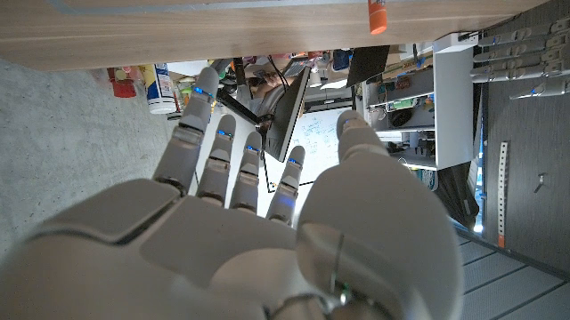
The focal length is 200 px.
farther from camera (the spot at x=73, y=30 vs the spot at x=448, y=179): The spot at x=448, y=179
camera range to the spot at x=309, y=128: 90 inches
the spot at x=341, y=52 observed depth: 41 inches
3D dist the spot at x=498, y=100 to the spot at x=309, y=128: 63 inches
